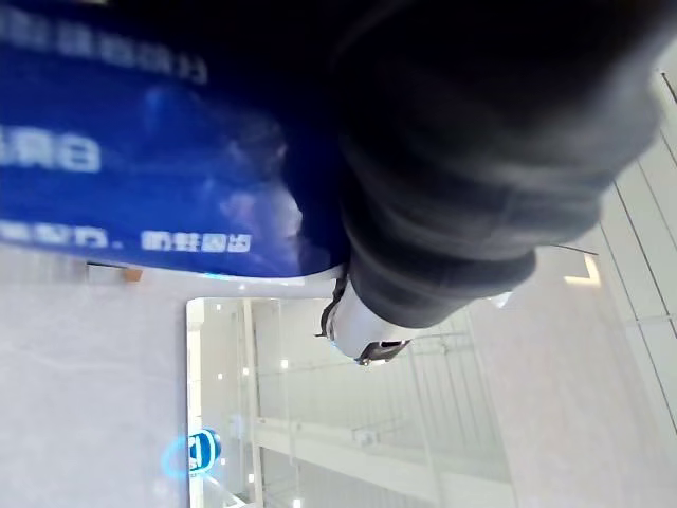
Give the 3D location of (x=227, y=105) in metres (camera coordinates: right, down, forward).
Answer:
(-0.023, -0.031, 0.062)

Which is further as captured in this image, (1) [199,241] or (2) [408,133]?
(1) [199,241]

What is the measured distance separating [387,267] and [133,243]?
6.0 centimetres

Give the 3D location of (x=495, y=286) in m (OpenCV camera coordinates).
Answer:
(0.035, 0.005, 0.076)

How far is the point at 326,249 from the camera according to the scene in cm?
9.2

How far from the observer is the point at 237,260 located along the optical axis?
0.285ft

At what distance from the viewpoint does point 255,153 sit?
0.07m

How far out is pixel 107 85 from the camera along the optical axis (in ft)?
0.19

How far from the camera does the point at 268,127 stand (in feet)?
0.21

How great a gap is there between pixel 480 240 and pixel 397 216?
0.02 m

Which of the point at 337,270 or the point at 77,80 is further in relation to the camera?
the point at 337,270

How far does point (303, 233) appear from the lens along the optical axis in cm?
8.7

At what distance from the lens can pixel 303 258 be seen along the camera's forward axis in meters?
0.09

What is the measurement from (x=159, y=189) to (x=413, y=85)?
56 mm

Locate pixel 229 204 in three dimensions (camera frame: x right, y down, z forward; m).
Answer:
(-0.028, -0.015, 0.076)

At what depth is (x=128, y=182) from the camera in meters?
0.07

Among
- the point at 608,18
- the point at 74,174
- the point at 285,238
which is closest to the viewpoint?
the point at 608,18

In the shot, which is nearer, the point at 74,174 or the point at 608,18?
the point at 608,18

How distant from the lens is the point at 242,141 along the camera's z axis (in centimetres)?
6.7

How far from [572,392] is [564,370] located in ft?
0.18

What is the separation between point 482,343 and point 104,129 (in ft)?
2.65

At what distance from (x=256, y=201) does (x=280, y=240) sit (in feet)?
0.04

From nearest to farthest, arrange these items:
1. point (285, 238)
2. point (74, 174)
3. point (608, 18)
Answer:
point (608, 18), point (74, 174), point (285, 238)
